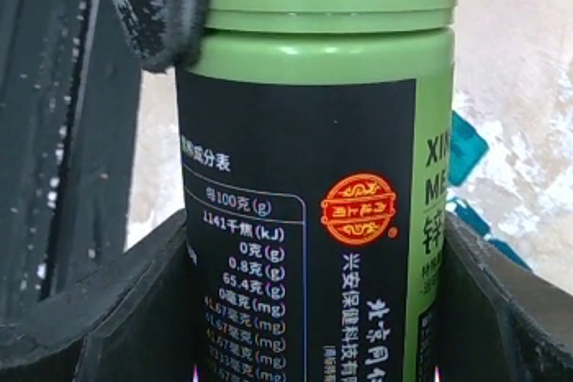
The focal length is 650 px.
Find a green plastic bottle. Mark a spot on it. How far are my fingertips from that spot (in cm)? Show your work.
Where the fingertips would meet: at (318, 223), depth ≈ 14.9 cm
Green plastic bottle: at (316, 94), depth ≈ 9.5 cm
Ahead = object depth − fingertip depth = 9.5 − 14.9 = -5.4 cm
Right of the fingertips ≈ 0.0 cm
Down from the fingertips ≈ -2.6 cm
Distance = √(ahead² + right² + down²) = √((-5.4)² + 0.0² + (-2.6)²) = 6.0 cm
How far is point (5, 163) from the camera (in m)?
0.361
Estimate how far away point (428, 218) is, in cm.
11.1
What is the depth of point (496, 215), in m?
0.349
